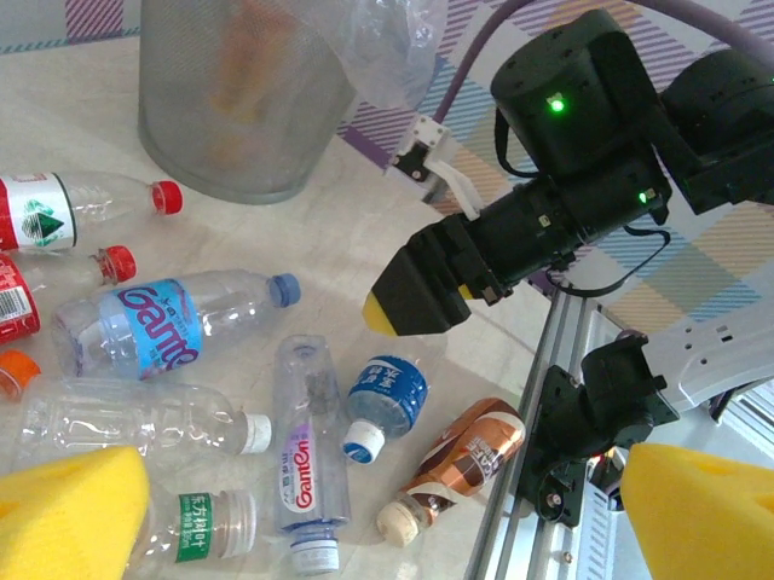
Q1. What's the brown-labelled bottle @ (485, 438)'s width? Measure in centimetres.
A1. 4.7

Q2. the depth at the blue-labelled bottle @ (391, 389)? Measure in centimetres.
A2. 40.2

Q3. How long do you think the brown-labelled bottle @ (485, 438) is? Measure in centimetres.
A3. 16.4

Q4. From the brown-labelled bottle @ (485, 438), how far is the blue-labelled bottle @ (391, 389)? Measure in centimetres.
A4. 9.8

